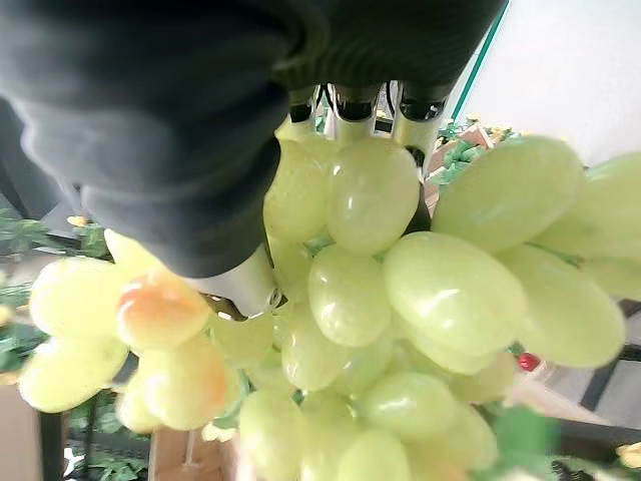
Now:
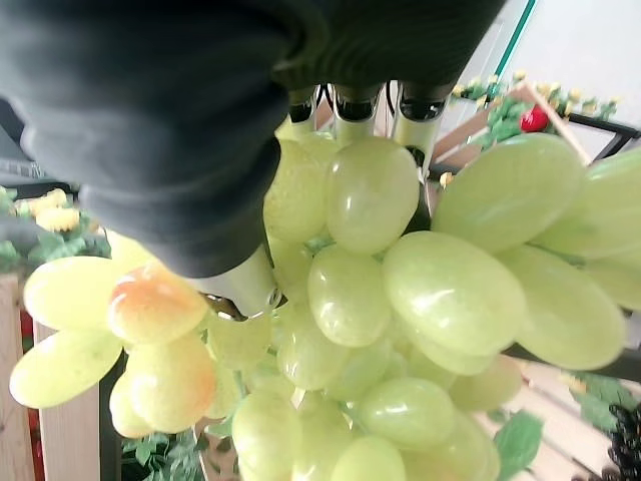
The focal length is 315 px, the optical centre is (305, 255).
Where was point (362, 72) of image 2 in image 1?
on the gripper
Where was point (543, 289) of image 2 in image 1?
moved
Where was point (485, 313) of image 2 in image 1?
moved
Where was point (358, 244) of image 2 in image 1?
moved
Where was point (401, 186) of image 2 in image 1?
moved
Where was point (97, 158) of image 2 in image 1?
on the gripper
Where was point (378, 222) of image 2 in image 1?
moved
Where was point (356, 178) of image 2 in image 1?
moved
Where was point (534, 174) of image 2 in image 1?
moved
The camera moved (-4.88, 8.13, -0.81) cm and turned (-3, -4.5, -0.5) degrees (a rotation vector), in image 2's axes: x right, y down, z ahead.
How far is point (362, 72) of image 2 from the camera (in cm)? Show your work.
Same point in image 1: it moves with the camera, so can't triangulate
Depth ≈ 6.8 cm
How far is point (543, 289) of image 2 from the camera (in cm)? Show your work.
Same point in image 1: it moved, so can't triangulate
Depth ≈ 8.3 cm
